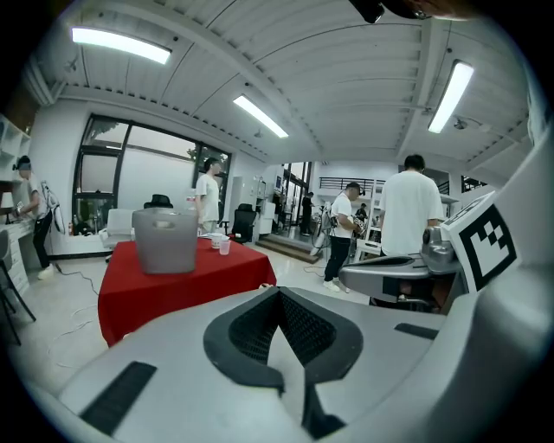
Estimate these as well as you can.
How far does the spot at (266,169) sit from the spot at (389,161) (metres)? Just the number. 3.60
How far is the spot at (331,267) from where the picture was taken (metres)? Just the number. 1.91
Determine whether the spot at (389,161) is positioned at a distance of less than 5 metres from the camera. Yes.
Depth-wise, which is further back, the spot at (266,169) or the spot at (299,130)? spot at (266,169)
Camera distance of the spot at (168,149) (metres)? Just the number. 2.13
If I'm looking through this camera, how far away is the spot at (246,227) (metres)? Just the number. 2.74
